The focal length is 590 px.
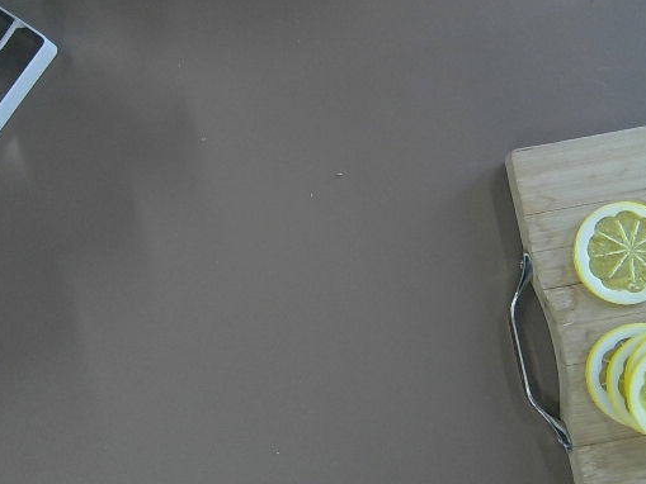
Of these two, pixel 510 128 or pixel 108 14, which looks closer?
pixel 510 128

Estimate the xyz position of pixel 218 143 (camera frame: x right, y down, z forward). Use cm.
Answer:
(-6.7, -6.3, 38.0)

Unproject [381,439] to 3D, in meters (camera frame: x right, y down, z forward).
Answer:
(0.035, 0.118, 0.354)

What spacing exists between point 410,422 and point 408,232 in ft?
0.38

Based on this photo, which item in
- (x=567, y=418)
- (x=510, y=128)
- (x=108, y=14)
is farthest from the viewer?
(x=108, y=14)

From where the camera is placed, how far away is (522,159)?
34.7 centimetres

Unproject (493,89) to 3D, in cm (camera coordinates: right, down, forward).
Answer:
(10.8, -9.7, 37.1)

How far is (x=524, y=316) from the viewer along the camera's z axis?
0.35m

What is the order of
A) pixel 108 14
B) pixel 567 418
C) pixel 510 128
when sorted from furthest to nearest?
pixel 108 14 > pixel 510 128 > pixel 567 418

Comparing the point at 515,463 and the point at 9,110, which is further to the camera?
the point at 9,110

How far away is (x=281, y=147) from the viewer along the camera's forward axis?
377mm

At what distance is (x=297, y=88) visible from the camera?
0.38 m

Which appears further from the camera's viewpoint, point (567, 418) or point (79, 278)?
point (79, 278)

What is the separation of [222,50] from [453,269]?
0.21m

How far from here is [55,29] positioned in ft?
1.30

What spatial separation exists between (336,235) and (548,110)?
155mm

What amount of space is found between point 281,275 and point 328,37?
158 millimetres

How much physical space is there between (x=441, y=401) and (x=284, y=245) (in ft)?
0.44

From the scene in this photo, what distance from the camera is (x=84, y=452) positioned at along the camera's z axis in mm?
366

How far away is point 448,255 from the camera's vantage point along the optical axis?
36.2 cm

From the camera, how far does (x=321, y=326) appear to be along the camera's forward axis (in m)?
0.36

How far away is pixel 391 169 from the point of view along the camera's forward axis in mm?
370

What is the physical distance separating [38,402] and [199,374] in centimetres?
10.2
